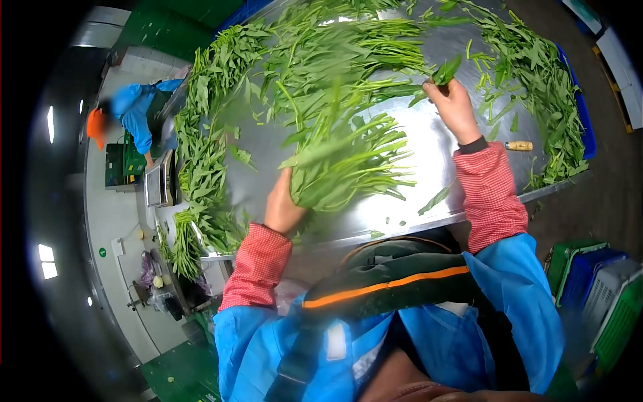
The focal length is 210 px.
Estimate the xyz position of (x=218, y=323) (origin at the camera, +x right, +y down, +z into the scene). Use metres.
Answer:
(-0.238, 0.235, 0.283)

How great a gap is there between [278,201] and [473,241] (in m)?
0.374

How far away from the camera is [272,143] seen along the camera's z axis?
2.113 ft

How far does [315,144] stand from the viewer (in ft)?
1.123

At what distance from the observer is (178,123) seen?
809 millimetres

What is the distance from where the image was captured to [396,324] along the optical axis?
0.620ft

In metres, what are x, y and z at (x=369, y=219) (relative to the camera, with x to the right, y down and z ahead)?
(0.070, 0.055, 0.560)

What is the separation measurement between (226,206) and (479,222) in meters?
0.864

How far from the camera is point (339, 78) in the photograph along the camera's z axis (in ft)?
1.694

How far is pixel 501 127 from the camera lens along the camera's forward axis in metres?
0.402

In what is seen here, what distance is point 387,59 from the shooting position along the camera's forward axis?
1.474ft

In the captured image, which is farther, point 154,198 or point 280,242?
point 154,198

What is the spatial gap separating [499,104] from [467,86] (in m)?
0.102

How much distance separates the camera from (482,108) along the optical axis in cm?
42.1

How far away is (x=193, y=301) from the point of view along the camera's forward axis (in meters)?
1.449

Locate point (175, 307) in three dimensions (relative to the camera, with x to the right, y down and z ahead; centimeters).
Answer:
(-150.1, 96.1, 116.4)

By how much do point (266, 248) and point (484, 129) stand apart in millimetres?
587

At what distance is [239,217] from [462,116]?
784 millimetres

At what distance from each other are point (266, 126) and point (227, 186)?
31.2 cm
